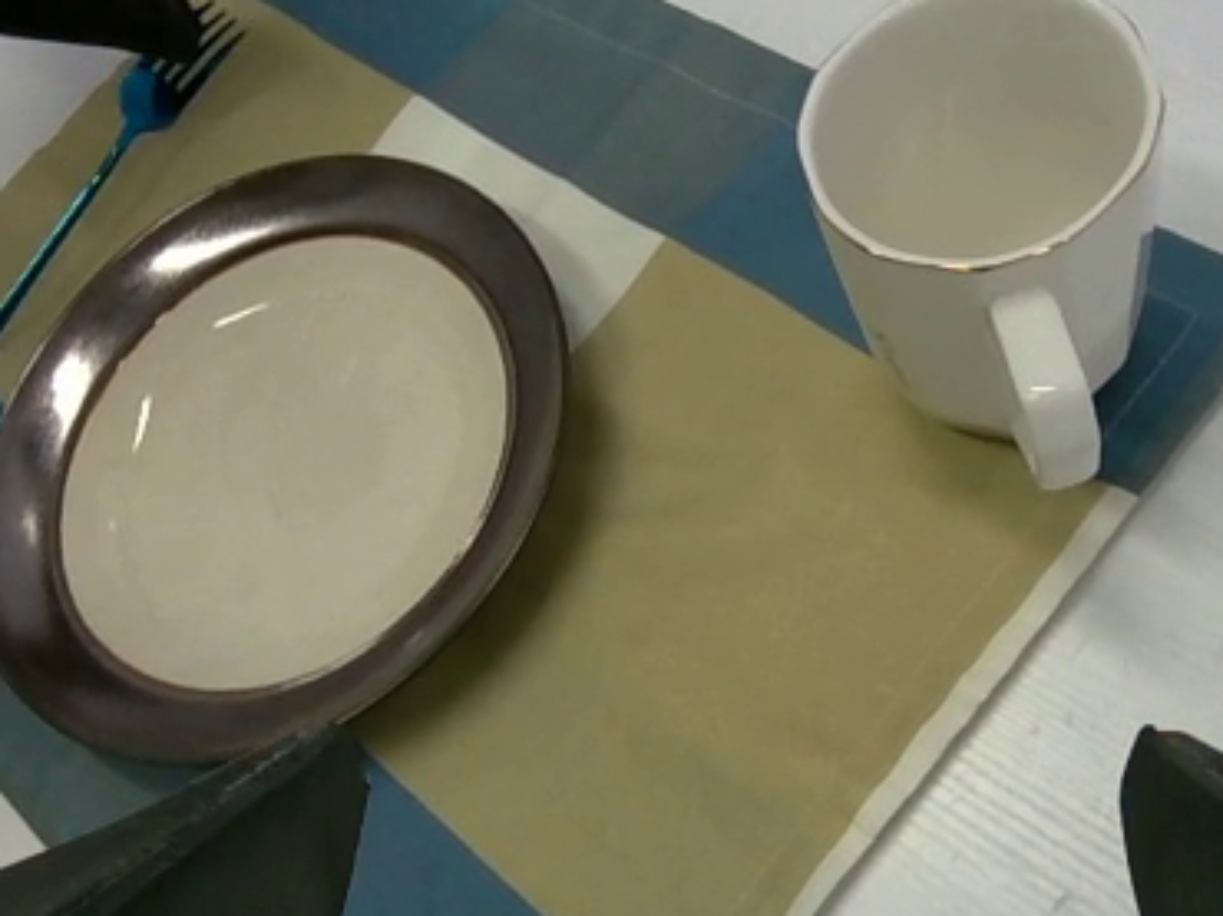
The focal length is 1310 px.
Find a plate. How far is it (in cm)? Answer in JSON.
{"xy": [269, 461], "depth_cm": 44.8}
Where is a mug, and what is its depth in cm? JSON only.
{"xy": [983, 130], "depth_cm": 33.6}
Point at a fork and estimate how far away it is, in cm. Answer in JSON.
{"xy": [160, 87], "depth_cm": 52.5}
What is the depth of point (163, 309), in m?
0.477
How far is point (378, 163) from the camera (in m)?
0.459
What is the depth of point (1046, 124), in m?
0.328
